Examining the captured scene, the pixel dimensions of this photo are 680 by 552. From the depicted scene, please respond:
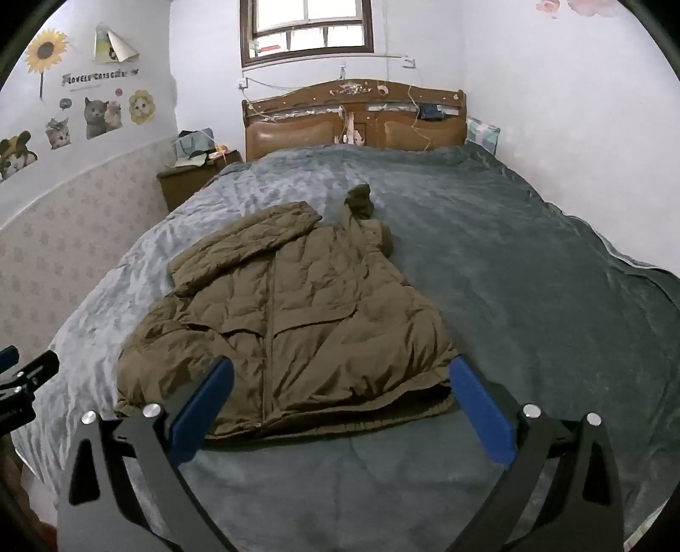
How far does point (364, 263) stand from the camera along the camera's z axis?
0.545m

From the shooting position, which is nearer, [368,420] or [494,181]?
[368,420]

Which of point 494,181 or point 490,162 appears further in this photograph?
point 490,162

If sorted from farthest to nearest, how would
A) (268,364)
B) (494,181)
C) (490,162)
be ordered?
(490,162), (494,181), (268,364)

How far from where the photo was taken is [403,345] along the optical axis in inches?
12.14

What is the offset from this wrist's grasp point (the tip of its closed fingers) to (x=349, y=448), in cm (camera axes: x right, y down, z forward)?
(0.5, 17.4, 15.4)

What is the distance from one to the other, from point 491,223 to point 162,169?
251.3 cm

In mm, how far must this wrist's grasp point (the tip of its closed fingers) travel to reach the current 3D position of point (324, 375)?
198

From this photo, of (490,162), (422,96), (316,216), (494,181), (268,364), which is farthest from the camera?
(422,96)

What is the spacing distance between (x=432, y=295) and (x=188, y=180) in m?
2.135

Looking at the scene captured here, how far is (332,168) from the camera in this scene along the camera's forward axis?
4.453 ft

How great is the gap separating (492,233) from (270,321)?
67.8cm

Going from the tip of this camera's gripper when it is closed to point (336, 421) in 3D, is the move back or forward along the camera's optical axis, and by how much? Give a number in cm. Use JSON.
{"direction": "forward", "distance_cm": 16.4}

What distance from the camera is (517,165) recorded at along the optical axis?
1.118m

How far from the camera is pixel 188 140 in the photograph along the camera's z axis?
181.6cm

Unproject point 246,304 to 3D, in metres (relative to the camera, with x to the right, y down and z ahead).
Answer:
(-0.193, 0.045, 0.494)

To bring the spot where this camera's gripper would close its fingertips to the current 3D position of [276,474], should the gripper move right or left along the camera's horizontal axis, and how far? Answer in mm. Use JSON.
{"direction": "left", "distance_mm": 85}

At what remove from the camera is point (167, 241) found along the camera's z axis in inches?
30.28

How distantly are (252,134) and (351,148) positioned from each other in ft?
2.992

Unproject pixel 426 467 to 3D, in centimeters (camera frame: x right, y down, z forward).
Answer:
(10.1, 22.8, 25.1)

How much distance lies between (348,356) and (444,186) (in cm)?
101.7

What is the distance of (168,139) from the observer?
176.1 centimetres

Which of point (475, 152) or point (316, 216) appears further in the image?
point (475, 152)

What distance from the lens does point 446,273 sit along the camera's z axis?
0.570m

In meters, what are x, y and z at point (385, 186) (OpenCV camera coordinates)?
(0.179, -0.416, 1.085)

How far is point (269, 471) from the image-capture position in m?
0.255

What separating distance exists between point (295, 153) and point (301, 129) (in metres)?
0.354
